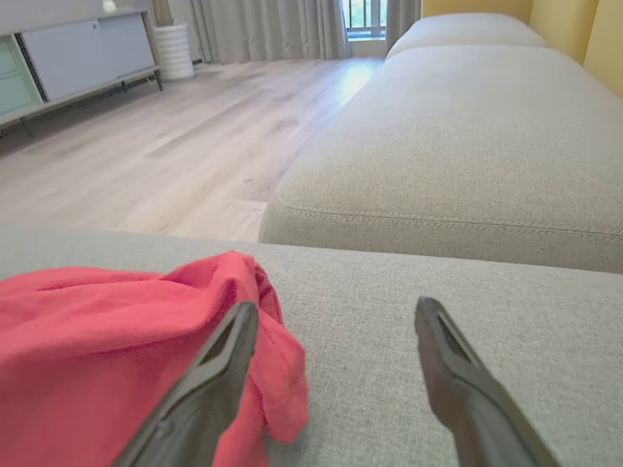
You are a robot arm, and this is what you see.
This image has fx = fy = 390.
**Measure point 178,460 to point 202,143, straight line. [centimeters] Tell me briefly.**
Just about 185.5 centimetres.

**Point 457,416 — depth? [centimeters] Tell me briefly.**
Looks like 7.2 centimetres.

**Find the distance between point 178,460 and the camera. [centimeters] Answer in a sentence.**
That's 6.1 centimetres.

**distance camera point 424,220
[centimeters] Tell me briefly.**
Estimated at 42.9 centimetres.

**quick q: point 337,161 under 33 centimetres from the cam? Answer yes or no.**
No.

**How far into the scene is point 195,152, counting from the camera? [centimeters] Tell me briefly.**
Close to 172.0 centimetres.

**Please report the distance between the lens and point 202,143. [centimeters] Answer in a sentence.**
It's about 180.8 centimetres away.

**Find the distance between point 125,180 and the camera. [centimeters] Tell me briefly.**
Maybe 151.9 centimetres.

